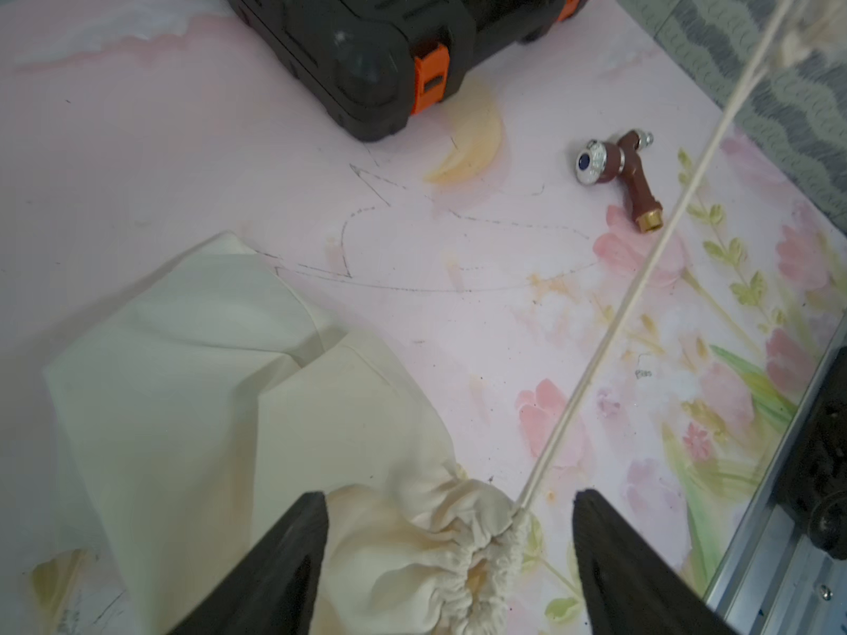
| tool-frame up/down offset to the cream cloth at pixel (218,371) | 1.1 inches down. |
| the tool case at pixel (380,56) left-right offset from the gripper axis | 2.0 inches to the left. |
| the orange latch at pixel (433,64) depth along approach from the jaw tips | 11.2 inches. |
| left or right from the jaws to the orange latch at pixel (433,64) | Left. |
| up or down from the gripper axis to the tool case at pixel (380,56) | Up. |
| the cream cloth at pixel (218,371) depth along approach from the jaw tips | 3.8 inches. |
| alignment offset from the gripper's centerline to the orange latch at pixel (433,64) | 0.5 inches to the left / 4.9 inches up. |
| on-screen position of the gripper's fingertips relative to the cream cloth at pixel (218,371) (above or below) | Below. |
